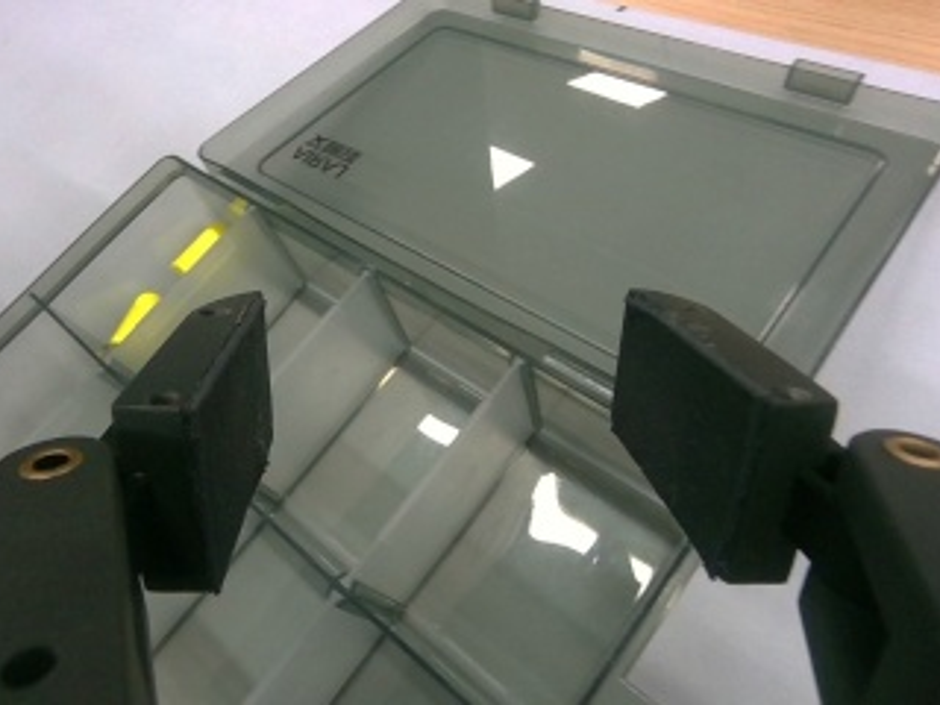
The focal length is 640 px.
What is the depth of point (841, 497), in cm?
6.7
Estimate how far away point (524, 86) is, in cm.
24.5
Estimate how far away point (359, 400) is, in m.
0.194
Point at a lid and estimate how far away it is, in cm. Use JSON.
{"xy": [556, 160], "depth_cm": 22.4}
